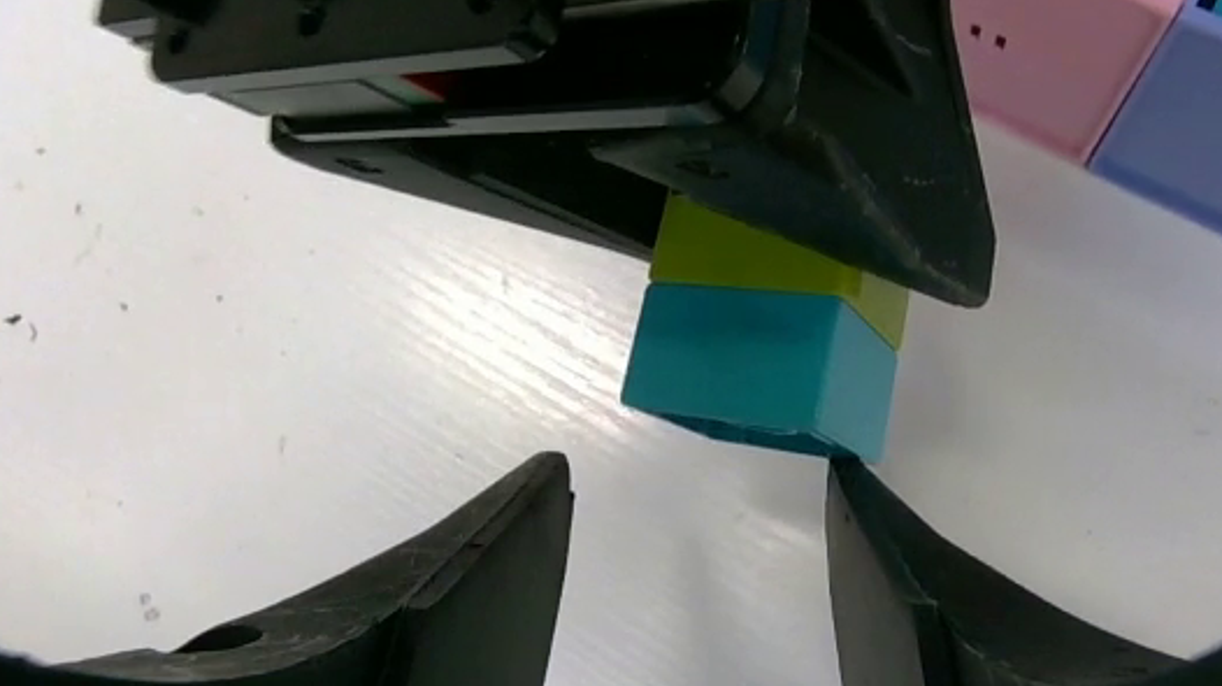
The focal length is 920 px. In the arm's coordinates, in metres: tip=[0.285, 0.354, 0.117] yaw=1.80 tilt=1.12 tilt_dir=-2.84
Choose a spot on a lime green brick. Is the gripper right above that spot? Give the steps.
Lime green brick: at (705, 247)
Going straight down, the gripper lands at: (766, 525)
Gap right in the picture ≈ 0.006 m (measured in the arm's xy plane; from this camera angle, the point appears left of the landing spot)
Gap up in the picture ≈ 0.031 m
Picture right, in the arm's axes = (cos(yaw), sin(yaw)) = (cos(1.80), sin(1.80)) = (-0.227, 0.974)
Picture up, in the arm's axes = (-sin(yaw), cos(yaw)) = (-0.974, -0.227)
Move = gap right * picture right + gap up * picture up = 0.006 * (-0.227, 0.974) + 0.031 * (-0.974, -0.227) = (-0.032, -0.001) m
Target = tip + move = (0.285, 0.354) + (-0.032, -0.001) = (0.253, 0.353) m
Length of the move = sqrt((-0.032)^2 + (-0.001)^2) = 0.032 m
Lined up (within 0.02 m)? 0.032 >= 0.02, so no
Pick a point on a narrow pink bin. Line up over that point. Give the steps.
Narrow pink bin: at (1058, 31)
Going straight down, the gripper lands at: (766, 525)
Gap right in the picture ≈ 0.075 m
Gap up in the picture ≈ 0.107 m
Picture right, in the arm's axes = (cos(yaw), sin(yaw)) = (cos(1.80), sin(1.80)) = (-0.227, 0.974)
Picture up, in the arm's axes = (-sin(yaw), cos(yaw)) = (-0.974, -0.227)
Move = gap right * picture right + gap up * picture up = 0.075 * (-0.227, 0.974) + 0.107 * (-0.974, -0.227) = (-0.121, 0.049) m
Target = tip + move = (0.285, 0.354) + (-0.121, 0.049) = (0.164, 0.403) m
Length of the move = sqrt((-0.121)^2 + 0.049^2) = 0.131 m
Lined up before moving (within 0.02 m)? 0.131 >= 0.02, so no
